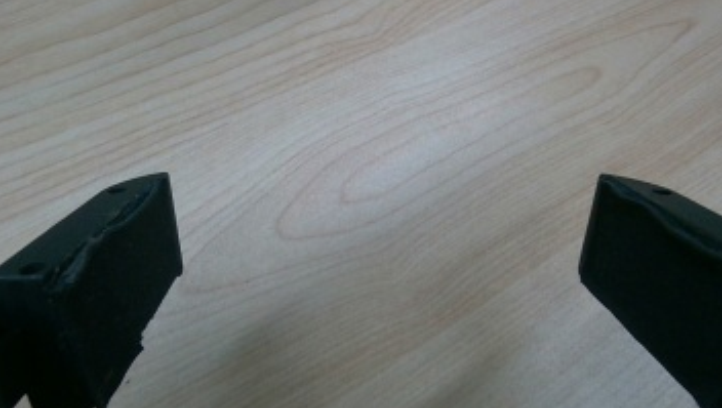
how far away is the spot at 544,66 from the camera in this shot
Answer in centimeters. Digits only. 16
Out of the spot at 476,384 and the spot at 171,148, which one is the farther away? spot at 171,148
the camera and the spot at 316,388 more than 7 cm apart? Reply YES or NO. YES
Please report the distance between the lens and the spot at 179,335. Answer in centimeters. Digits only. 11
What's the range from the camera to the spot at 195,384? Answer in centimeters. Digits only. 11
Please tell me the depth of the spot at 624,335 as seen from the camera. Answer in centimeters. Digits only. 12
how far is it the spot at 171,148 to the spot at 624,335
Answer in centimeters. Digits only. 14
